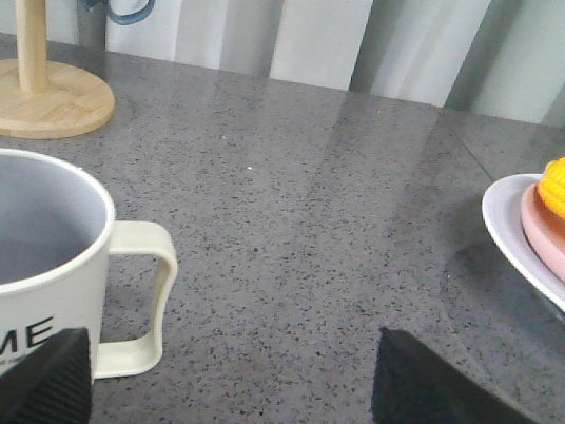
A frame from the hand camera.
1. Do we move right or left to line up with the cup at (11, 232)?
Should be left.
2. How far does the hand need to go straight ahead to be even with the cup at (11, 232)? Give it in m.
That'd be 0.112 meters.
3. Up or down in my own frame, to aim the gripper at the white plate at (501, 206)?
You'd move down.
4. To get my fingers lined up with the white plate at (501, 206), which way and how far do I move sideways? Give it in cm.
Around 19.0 centimeters right.
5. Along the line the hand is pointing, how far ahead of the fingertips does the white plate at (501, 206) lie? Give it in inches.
About 10.1 inches, forward only.
